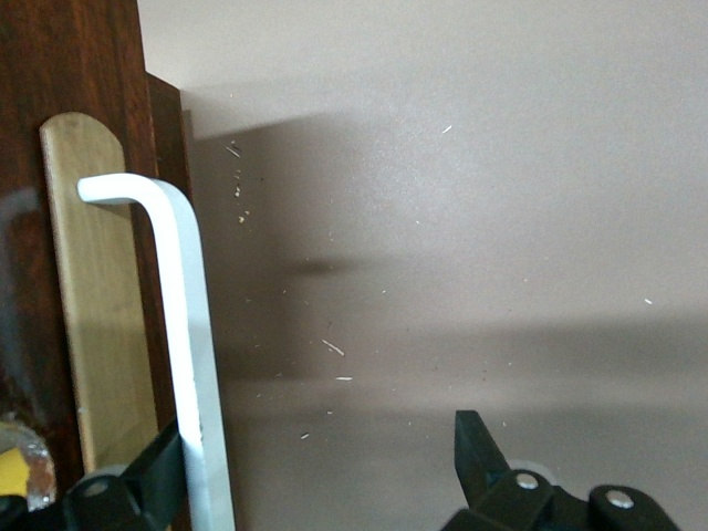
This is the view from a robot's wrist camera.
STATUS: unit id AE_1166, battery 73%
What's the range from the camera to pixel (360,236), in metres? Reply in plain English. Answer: Relative to the camera, pixel (360,236) sits at a depth of 0.26 metres.
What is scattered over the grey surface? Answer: Small pale flecks and slivers of debris are scattered over it.
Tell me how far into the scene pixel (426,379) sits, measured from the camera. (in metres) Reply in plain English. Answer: The depth at pixel (426,379) is 0.26 metres.
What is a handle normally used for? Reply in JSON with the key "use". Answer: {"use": "gripping something to pull, push or open it"}
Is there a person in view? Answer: No, nobody is visible.
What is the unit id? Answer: The unit id is AE_1166.
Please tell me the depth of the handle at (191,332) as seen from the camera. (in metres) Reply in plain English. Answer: The handle at (191,332) appears at a camera distance of 0.13 metres.
